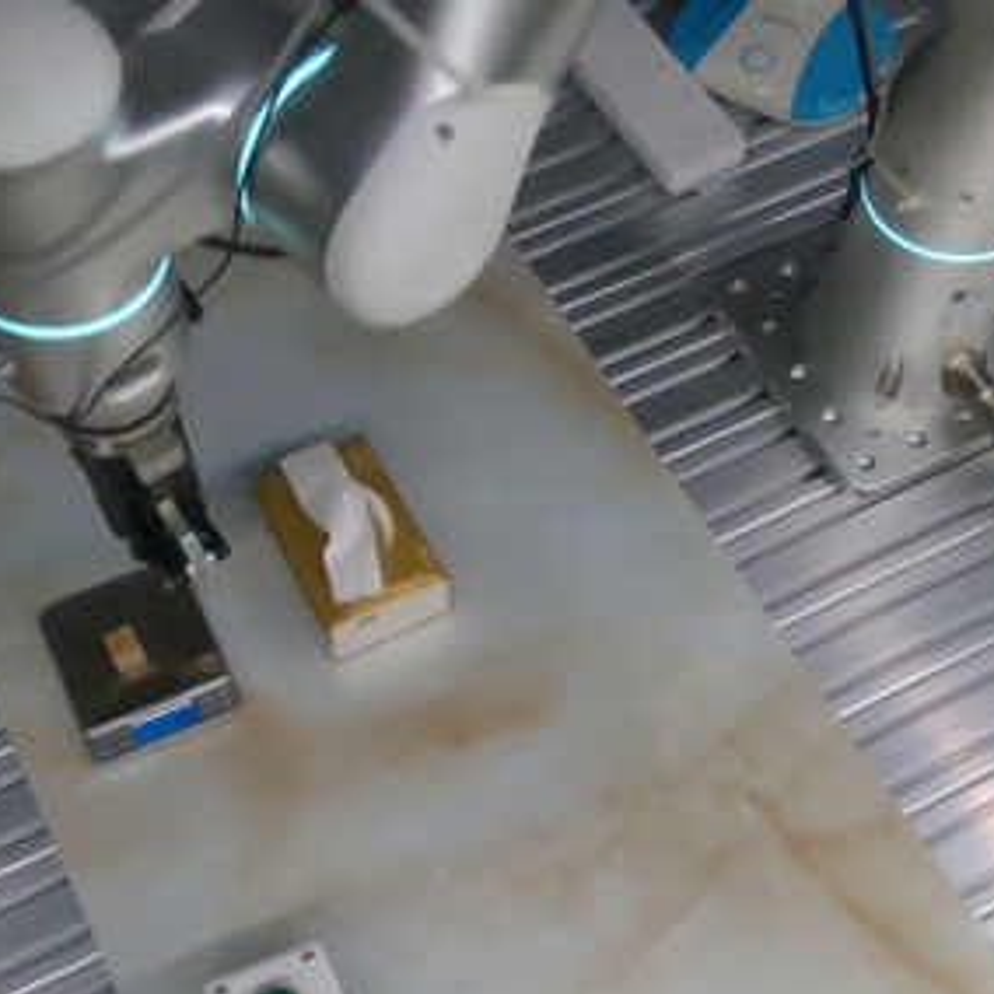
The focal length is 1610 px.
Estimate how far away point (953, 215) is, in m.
1.047
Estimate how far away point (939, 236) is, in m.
1.066
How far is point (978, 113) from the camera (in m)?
0.974
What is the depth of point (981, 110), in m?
0.971
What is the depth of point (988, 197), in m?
1.031
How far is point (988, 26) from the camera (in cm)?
91.6
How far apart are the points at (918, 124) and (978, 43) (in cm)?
7.9
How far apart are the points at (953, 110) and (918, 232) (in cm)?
10.3
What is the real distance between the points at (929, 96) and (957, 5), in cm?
6.9
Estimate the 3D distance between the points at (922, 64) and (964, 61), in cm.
4.0
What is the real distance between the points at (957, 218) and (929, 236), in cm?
2.5
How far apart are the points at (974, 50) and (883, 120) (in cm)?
10.7
